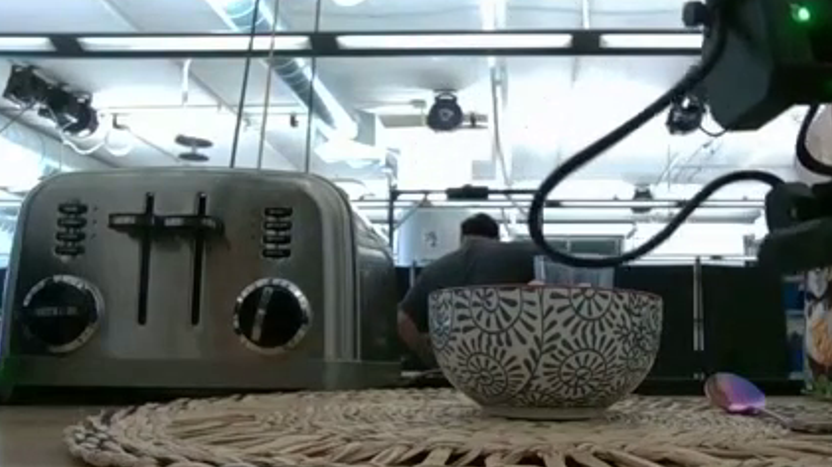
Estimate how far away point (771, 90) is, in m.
0.293
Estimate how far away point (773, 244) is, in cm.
29.5
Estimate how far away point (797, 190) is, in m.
0.359
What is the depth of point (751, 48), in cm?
28.4
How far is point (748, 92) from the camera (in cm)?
29.1
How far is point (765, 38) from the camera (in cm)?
27.5
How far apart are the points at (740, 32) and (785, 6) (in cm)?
2.1
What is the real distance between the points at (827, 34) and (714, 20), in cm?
5.4
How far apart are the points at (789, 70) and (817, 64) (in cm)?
1.3
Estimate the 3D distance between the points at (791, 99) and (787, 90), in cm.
1.2
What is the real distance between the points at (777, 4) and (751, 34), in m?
0.015
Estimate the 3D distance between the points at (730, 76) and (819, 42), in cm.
3.9
